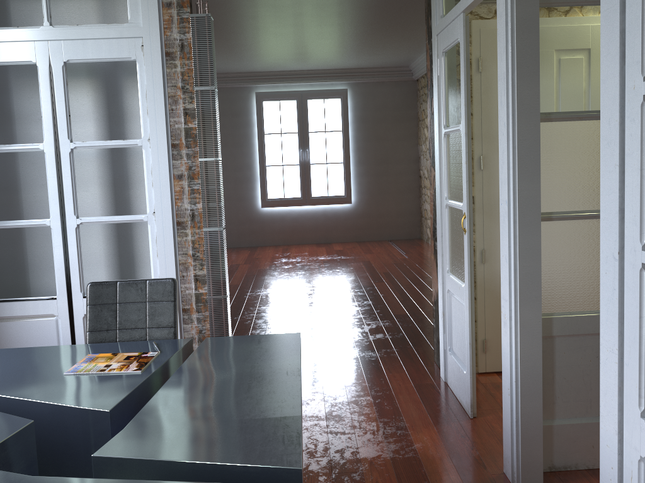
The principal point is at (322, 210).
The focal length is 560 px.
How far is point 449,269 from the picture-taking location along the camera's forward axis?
3.43 metres

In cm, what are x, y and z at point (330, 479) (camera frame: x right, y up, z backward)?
(4, -123, -254)

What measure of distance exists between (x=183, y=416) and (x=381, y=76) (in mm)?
8501

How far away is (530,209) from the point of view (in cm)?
232

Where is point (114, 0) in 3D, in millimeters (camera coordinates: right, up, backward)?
(-1281, 1290, -3431)

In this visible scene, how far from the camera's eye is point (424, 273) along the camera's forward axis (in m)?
6.92

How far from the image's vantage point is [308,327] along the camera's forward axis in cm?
488

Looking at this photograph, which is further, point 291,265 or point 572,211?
point 291,265

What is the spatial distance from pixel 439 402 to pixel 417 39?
534cm

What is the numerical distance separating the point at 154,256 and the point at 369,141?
6936 mm

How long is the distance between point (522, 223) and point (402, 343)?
2285 mm

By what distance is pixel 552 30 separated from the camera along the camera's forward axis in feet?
7.78

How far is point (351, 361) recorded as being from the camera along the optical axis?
13.2ft

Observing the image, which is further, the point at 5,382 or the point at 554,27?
the point at 554,27

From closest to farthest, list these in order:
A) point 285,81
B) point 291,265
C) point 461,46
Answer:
1. point 461,46
2. point 291,265
3. point 285,81

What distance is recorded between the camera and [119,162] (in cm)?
352

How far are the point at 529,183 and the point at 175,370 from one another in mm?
1681

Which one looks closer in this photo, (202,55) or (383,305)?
(202,55)

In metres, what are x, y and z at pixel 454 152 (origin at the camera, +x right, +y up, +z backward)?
(0.76, 0.33, -3.20)

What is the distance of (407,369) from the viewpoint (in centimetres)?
382

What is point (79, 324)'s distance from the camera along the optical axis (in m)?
3.24

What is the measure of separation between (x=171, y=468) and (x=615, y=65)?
5.33 ft

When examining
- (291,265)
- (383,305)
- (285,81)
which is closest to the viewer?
(383,305)
